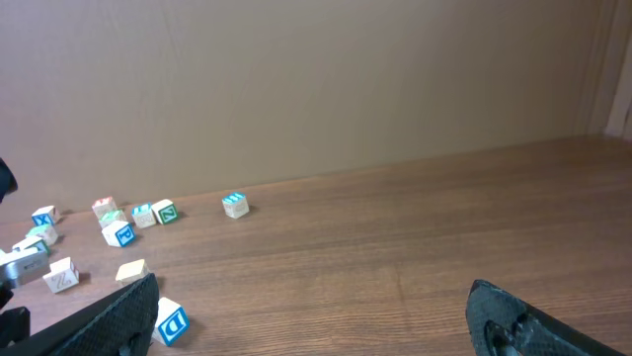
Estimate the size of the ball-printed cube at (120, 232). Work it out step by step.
True span: about 4.2 cm
Edges: (106, 240), (131, 227)
Span in pixels = sqrt((131 - 106)^2 + (240 - 227)^2) = 28 px
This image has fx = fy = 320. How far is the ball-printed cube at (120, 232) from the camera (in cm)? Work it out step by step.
Depth = focal length * true span / span in pixels = 320 * 4.2 / 28 = 48.0 cm
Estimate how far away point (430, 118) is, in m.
0.595
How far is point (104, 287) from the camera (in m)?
0.415
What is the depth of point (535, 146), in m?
0.599
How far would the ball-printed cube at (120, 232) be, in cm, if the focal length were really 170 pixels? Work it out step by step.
Depth = focal length * true span / span in pixels = 170 * 4.2 / 28 = 25.5 cm
